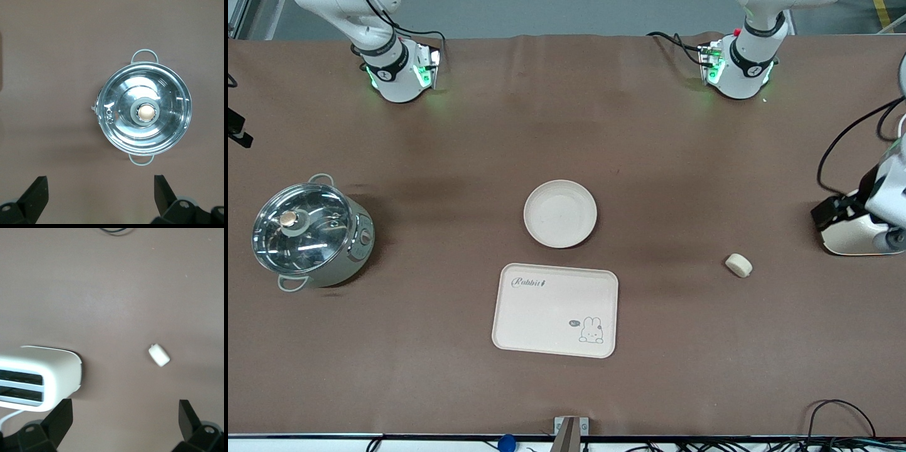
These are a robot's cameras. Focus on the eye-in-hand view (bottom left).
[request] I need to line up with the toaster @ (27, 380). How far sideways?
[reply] left 26.3 centimetres
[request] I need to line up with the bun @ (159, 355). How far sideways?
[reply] right 7.5 centimetres
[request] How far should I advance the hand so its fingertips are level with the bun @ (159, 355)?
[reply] 36.0 centimetres
